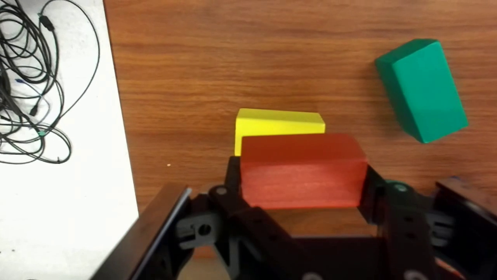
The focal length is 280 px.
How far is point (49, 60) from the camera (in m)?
0.968
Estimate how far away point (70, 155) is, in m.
1.108
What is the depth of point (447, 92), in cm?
17.5
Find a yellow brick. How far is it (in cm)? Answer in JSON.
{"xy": [277, 121], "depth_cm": 19.0}
